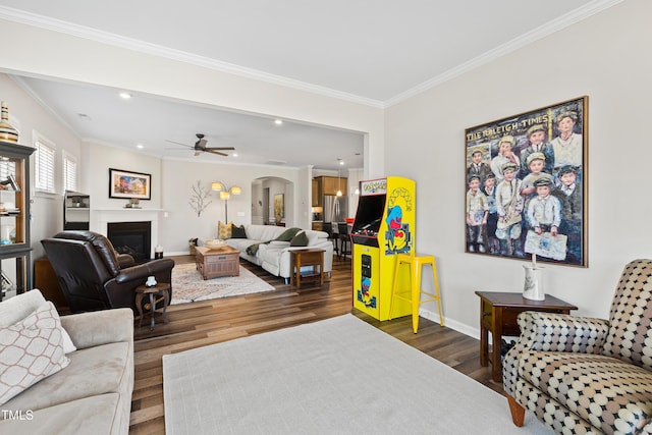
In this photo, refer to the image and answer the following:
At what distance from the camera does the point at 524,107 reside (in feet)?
8.19

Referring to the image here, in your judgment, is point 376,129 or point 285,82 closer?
point 285,82

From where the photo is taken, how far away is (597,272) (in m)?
2.08

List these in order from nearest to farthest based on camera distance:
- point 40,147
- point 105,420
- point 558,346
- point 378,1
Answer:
point 105,420
point 558,346
point 378,1
point 40,147

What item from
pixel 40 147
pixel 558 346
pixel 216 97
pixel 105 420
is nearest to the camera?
pixel 105 420

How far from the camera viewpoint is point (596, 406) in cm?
120

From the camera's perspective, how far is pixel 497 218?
2.66 meters

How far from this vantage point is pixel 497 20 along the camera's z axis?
2258 millimetres

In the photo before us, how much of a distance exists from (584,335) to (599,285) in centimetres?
66

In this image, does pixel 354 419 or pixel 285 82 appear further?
pixel 285 82

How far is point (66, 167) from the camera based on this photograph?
16.0 ft

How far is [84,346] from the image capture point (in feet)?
5.68

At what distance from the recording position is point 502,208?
262cm

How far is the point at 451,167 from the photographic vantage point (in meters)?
3.11

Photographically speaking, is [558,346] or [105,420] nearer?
[105,420]

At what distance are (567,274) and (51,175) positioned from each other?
6.29 m

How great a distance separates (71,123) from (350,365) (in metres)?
5.96

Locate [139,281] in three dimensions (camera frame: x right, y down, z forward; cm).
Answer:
(-205, 70, 309)

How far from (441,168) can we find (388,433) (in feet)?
8.52

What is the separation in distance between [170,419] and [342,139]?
4.91 metres

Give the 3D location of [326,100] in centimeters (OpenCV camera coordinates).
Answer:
(1, -148, 355)

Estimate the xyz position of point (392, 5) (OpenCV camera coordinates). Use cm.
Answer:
(49, -156, 208)

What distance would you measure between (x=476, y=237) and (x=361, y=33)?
2205 mm
